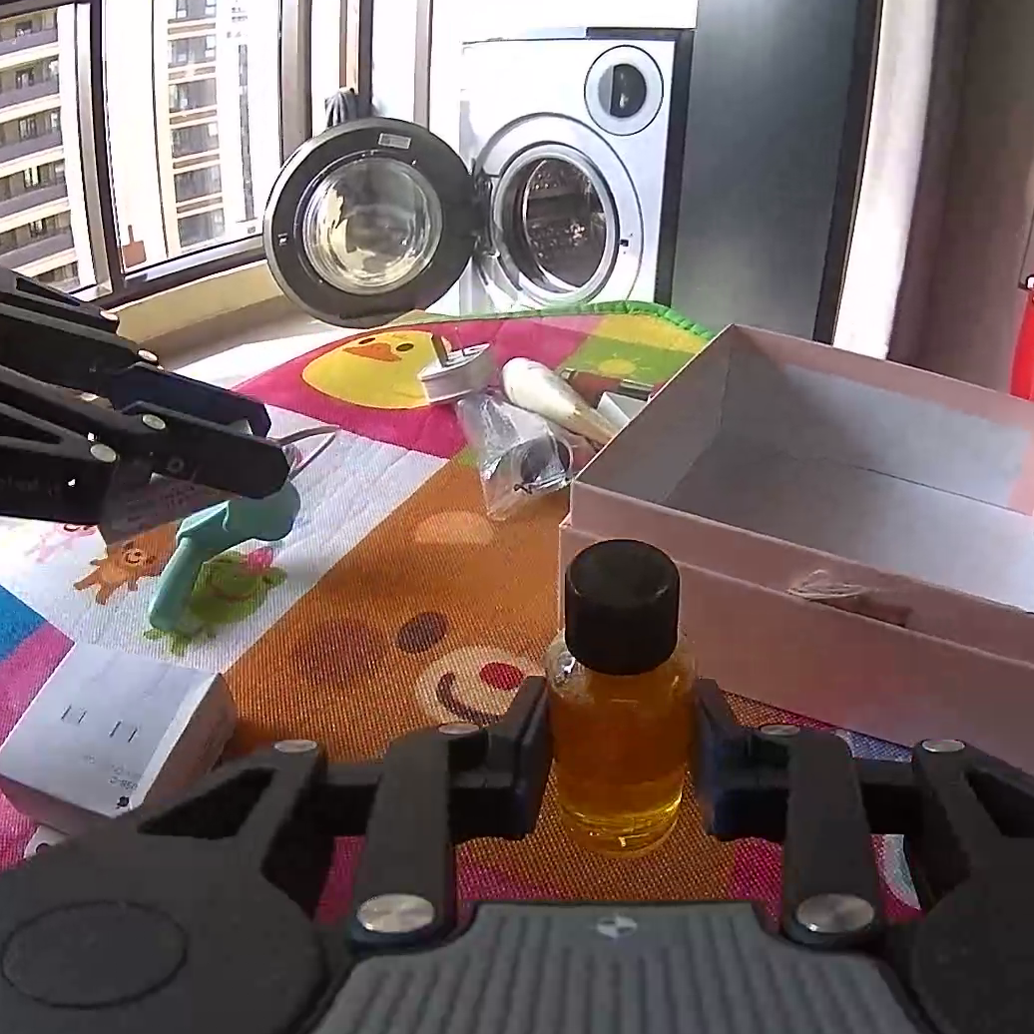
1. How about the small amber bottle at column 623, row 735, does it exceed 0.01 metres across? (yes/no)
yes
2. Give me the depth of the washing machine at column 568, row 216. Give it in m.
1.588 metres
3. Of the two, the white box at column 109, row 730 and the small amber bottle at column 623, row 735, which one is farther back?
the white box
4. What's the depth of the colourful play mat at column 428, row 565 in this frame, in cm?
31.6 centimetres
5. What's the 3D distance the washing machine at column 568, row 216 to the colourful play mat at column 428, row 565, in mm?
1455 millimetres
